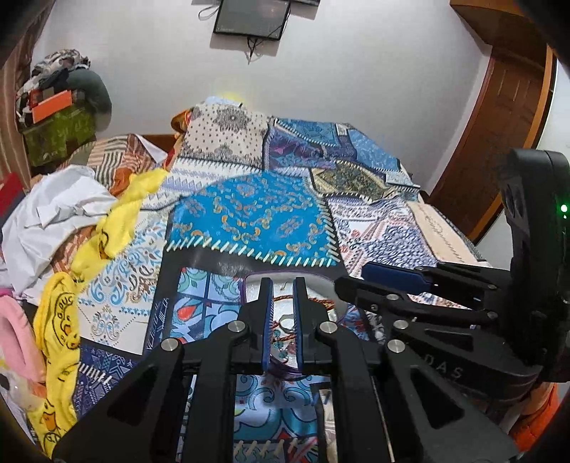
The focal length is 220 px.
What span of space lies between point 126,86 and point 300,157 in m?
1.34

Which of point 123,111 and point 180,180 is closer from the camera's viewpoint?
point 180,180

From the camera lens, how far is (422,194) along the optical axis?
207.7cm

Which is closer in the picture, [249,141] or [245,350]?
[245,350]

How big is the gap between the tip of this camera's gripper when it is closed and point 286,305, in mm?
70

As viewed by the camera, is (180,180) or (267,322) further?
(180,180)

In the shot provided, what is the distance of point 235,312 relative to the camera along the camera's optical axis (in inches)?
7.84

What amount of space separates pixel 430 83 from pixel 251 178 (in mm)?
1893

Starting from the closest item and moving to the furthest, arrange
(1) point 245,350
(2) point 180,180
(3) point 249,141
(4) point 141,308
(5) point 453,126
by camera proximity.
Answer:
(1) point 245,350
(4) point 141,308
(2) point 180,180
(3) point 249,141
(5) point 453,126

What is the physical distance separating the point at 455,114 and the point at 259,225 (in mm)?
2302

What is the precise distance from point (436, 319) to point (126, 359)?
26.0cm

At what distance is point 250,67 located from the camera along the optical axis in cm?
108.0

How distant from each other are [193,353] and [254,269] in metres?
0.17

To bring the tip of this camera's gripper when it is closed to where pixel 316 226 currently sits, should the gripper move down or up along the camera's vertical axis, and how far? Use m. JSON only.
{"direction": "up", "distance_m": 0.039}

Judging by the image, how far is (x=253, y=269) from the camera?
0.23 meters

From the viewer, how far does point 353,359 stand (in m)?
0.06

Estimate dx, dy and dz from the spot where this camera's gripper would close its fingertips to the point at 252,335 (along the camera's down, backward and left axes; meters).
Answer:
(0.005, 0.056, 0.013)

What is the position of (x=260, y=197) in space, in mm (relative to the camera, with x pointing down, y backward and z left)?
(-48, -328, 39)

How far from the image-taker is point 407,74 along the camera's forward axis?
1.18 metres

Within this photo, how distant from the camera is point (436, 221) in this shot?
41.8cm

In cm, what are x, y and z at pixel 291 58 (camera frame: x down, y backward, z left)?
(-107.6, -107.3, -3.5)

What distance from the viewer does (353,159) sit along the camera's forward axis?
0.69 meters

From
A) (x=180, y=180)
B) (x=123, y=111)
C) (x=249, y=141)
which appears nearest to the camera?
(x=180, y=180)

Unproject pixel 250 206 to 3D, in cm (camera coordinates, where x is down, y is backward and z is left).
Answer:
(-3.3, -31.1, 5.0)

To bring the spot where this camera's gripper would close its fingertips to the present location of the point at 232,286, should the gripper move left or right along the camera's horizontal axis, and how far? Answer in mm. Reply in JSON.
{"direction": "left", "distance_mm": 54}

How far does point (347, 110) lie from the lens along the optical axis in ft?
4.53

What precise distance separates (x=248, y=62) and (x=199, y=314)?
1.42 m
